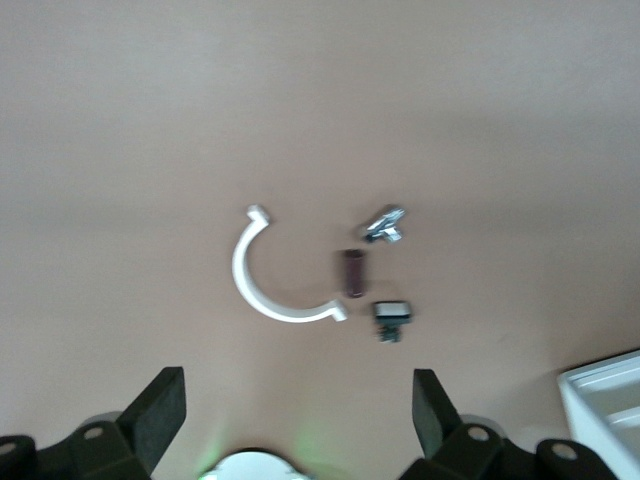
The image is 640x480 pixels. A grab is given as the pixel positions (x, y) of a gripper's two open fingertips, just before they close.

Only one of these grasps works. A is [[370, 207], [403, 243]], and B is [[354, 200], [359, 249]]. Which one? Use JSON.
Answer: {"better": "A", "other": "slips"}

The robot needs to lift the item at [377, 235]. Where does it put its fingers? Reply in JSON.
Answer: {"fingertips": [[372, 252], [397, 193]]}

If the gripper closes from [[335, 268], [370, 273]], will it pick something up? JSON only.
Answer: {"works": true}

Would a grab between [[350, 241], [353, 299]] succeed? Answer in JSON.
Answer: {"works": true}

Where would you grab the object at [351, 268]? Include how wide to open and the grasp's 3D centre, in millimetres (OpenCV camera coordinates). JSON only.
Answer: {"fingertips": [[337, 271], [369, 271]], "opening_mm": 45, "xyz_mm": [42, 37, 534]}

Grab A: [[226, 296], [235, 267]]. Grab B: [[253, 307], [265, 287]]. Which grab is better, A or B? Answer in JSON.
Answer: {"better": "B", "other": "finger_hits_object"}

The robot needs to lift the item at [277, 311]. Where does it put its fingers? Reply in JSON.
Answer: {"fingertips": [[241, 303], [274, 287]]}

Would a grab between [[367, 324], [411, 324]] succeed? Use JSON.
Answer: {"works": true}

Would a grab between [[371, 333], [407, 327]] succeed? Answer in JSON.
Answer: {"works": true}

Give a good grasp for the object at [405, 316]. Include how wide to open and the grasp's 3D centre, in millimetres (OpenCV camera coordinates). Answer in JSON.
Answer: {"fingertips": [[368, 313], [411, 314]], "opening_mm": 62, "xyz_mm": [96, 100, 556]}

